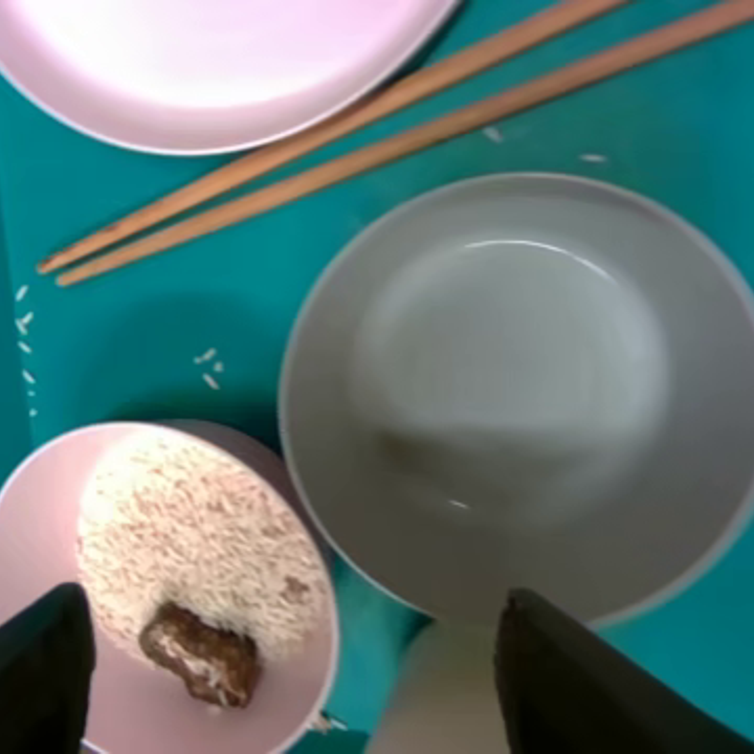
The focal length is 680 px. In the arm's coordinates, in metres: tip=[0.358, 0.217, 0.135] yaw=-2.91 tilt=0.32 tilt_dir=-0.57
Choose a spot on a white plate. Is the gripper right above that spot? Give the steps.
White plate: pixel (179, 76)
Spot straight below the gripper: (383, 408)
Offset right in the picture ~ -0.068 m
Offset up in the picture ~ 0.103 m
Picture right, in the arm's axes = (cos(yaw), sin(yaw)) = (cos(-2.91), sin(-2.91)) = (-0.973, -0.230)
Picture up, in the arm's axes = (-sin(yaw), cos(yaw)) = (0.230, -0.973)
Move = offset right * picture right + offset up * picture up = -0.068 * (-0.973, -0.230) + 0.103 * (0.230, -0.973) = (0.090, -0.085) m
Target = tip + move = (0.358, 0.217) + (0.090, -0.085) = (0.448, 0.132) m
Distance to move = sqrt(0.090**2 + (-0.085)**2) = 0.124 m
Lined up (within 0.02 m)? 0.124 >= 0.02, so no
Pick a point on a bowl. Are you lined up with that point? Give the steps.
Bowl: pixel (533, 388)
Spot straight below the gripper: (383, 408)
Offset right in the picture ~ 0.045 m
Offset up in the picture ~ 0.008 m
Picture right, in the arm's axes = (cos(yaw), sin(yaw)) = (cos(-2.91), sin(-2.91)) = (-0.973, -0.230)
Picture up, in the arm's axes = (-sin(yaw), cos(yaw)) = (0.230, -0.973)
Move = offset right * picture right + offset up * picture up = 0.045 * (-0.973, -0.230) + 0.008 * (0.230, -0.973) = (-0.042, -0.018) m
Target = tip + move = (0.358, 0.217) + (-0.042, -0.018) = (0.316, 0.199) m
Distance to move = sqrt((-0.042)**2 + (-0.018)**2) = 0.046 m
Lined up (within 0.02 m)? 0.046 >= 0.02, so no
